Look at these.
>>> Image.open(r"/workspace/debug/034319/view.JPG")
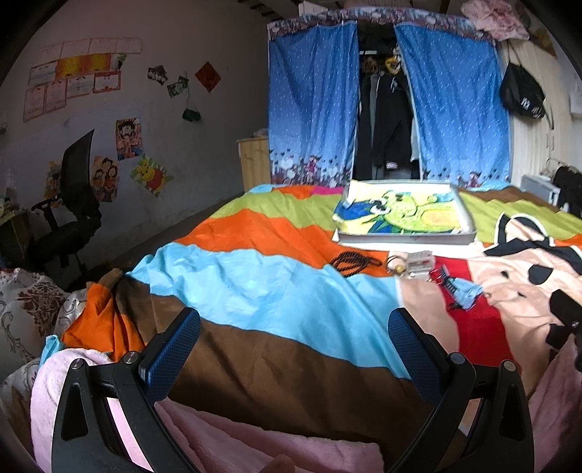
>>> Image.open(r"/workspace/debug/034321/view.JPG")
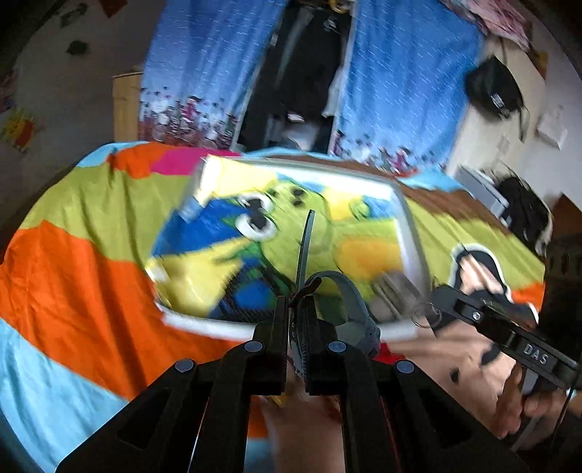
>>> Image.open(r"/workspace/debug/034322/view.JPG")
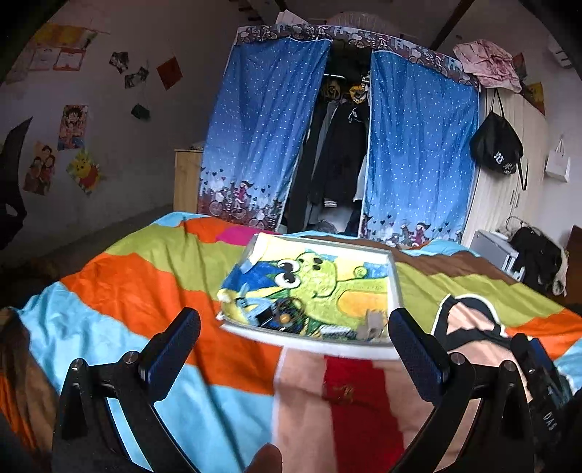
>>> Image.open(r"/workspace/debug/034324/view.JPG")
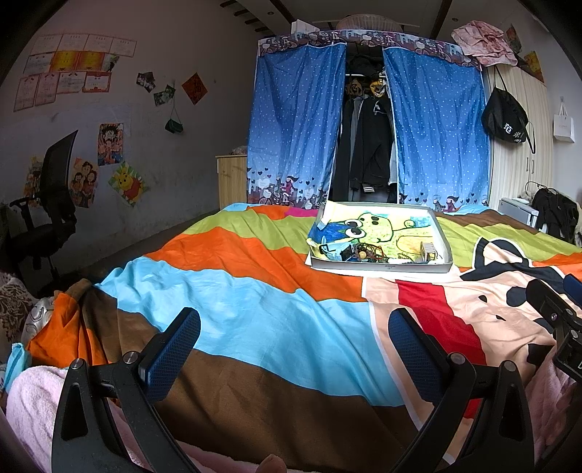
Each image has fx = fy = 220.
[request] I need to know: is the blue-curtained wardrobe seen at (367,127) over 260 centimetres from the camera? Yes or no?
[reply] no
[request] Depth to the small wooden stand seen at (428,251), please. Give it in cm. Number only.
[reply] 43
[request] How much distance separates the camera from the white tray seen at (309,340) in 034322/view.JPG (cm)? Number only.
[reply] 37
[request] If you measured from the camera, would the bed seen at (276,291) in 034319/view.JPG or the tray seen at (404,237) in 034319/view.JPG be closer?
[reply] bed
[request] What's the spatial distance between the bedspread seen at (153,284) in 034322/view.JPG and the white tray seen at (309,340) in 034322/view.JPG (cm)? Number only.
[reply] 35
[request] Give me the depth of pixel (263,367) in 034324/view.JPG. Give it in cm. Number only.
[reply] 23
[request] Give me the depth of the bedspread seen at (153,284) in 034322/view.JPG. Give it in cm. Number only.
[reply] 42
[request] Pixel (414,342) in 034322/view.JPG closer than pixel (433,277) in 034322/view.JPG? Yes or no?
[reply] yes
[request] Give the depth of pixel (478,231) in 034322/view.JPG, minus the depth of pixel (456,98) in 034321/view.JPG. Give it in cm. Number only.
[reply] 34
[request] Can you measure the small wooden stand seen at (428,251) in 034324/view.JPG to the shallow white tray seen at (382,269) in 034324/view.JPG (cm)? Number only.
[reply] 12
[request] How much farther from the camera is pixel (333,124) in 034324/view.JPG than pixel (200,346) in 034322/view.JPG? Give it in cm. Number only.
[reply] 84
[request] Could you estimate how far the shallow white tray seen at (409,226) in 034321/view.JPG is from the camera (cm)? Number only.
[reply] 33
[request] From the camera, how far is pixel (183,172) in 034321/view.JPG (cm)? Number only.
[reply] 39
